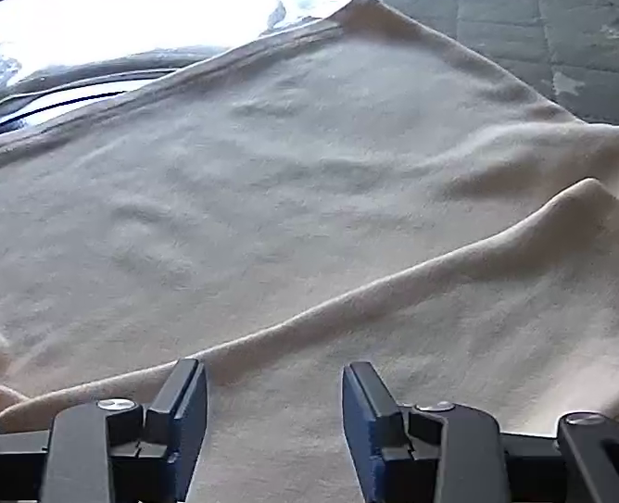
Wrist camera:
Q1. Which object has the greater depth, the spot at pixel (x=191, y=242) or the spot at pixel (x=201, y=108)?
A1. spot at pixel (x=201, y=108)

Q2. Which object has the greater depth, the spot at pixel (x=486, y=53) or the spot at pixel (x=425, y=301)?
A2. spot at pixel (x=486, y=53)

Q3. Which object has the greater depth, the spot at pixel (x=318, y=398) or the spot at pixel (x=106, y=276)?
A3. spot at pixel (x=106, y=276)

